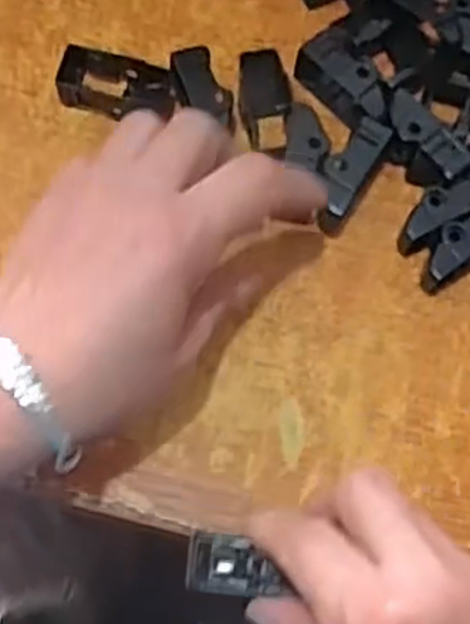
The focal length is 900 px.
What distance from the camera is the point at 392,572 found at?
0.29 meters

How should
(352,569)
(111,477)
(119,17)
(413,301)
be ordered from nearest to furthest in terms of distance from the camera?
(352,569) → (111,477) → (413,301) → (119,17)

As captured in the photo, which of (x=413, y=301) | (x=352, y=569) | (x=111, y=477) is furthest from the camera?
(x=413, y=301)

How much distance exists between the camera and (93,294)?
0.30 m

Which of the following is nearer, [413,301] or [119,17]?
[413,301]

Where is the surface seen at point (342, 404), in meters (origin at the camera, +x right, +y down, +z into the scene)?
(0.045, 0.039, 0.381)

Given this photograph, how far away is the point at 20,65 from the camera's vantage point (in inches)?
16.79

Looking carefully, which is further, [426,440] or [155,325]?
[426,440]

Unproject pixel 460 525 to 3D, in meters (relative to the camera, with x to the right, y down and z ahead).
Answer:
(0.092, 0.087, 0.366)

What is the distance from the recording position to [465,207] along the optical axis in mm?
399

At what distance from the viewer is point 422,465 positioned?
37.4 cm

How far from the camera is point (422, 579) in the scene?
28.2 cm

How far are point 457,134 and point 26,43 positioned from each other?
0.20m

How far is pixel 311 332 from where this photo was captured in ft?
1.28

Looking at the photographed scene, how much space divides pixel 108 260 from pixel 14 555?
8.14 inches

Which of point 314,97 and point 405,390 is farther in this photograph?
point 314,97

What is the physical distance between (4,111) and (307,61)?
0.458 ft

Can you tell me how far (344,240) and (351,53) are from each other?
88 mm

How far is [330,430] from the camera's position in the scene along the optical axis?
1.236ft

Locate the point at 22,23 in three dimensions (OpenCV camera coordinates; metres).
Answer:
(-0.100, -0.135, 0.435)

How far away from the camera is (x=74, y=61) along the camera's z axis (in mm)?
416

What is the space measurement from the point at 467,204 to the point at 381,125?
0.05 metres

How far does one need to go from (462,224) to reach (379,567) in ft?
0.55
